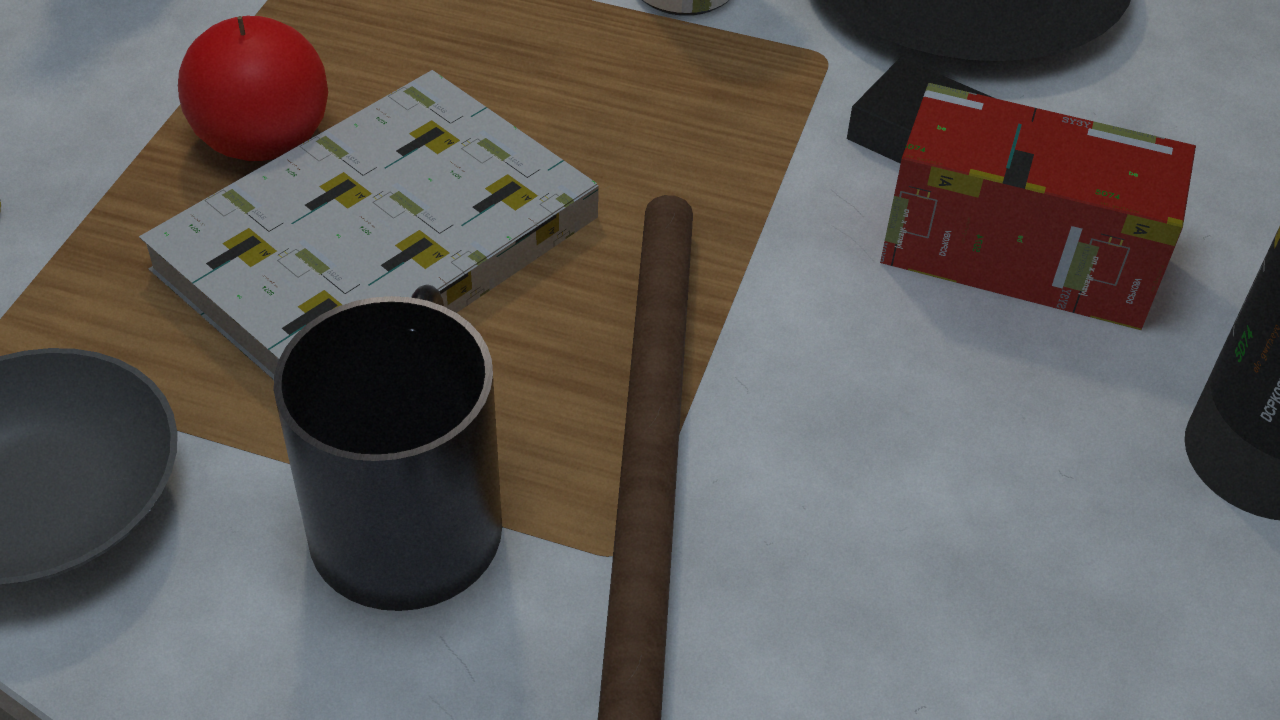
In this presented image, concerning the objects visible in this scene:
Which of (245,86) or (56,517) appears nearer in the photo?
(56,517)

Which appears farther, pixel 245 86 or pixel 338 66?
pixel 338 66

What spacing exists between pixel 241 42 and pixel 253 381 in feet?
0.601

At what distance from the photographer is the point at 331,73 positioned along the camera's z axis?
89.3cm

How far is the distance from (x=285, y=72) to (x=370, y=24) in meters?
0.140

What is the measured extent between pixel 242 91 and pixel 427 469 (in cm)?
29.2

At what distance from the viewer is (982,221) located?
76.2 centimetres

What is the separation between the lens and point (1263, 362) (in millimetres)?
654

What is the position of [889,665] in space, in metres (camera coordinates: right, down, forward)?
(0.104, 0.127, 0.647)

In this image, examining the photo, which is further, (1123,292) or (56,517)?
(1123,292)

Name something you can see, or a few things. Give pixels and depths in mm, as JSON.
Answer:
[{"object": "book", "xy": [372, 218], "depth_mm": 781}]

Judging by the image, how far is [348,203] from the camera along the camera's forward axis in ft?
2.583

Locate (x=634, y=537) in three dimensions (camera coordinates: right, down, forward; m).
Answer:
(-0.002, 0.075, 0.655)

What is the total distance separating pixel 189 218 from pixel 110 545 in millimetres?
202

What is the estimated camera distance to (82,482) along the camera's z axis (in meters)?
0.691

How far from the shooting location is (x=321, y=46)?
0.909m

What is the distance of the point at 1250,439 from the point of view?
67.9cm

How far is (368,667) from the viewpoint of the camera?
0.639 m
